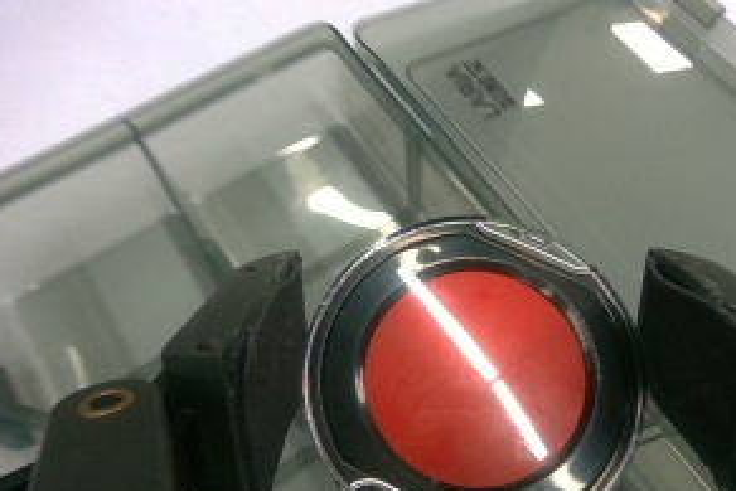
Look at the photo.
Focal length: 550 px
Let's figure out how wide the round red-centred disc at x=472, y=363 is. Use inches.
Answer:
1.4
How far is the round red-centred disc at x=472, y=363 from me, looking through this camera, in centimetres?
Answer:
8.8
